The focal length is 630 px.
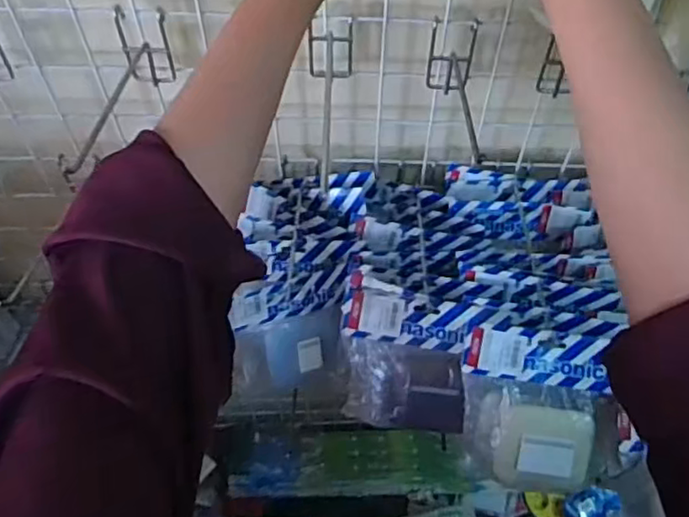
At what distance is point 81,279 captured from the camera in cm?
28.4

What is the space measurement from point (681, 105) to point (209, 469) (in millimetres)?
1177

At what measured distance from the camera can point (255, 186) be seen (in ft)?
2.278

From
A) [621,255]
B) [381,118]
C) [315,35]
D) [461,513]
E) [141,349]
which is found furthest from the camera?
[461,513]

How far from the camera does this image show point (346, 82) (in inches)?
24.54

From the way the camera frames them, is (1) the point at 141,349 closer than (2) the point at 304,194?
Yes

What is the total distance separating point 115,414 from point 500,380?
13.91 inches

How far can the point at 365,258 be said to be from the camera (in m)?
0.619

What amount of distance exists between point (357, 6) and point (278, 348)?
33.2 centimetres

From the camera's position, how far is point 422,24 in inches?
22.42

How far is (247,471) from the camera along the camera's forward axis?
129.1 cm

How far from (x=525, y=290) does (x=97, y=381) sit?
1.372ft

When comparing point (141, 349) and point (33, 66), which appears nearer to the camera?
point (141, 349)

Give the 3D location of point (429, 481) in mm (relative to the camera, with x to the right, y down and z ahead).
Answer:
(176, 455, 1297)

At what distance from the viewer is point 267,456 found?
129.9 cm

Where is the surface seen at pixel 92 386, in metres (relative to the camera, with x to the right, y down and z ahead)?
(-0.102, 0.052, 0.269)

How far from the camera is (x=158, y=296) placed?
288 mm

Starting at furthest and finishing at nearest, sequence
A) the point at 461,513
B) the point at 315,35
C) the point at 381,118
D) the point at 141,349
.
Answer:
the point at 461,513 > the point at 381,118 > the point at 315,35 > the point at 141,349

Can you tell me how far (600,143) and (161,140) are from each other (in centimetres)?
21.4

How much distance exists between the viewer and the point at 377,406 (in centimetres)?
59.9

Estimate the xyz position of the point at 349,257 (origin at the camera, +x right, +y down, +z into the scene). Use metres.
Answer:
(0.006, -0.001, 0.621)

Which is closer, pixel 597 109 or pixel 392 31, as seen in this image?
pixel 597 109

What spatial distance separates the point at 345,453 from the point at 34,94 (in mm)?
911
